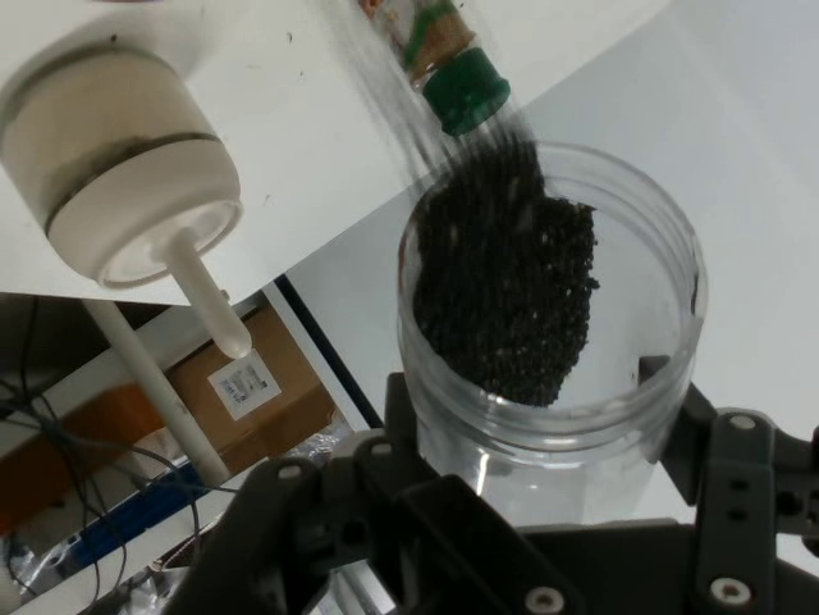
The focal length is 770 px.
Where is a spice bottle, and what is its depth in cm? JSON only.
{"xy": [433, 44], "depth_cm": 33.9}
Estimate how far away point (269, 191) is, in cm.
59.8
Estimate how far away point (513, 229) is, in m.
0.175
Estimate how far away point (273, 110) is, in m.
0.472
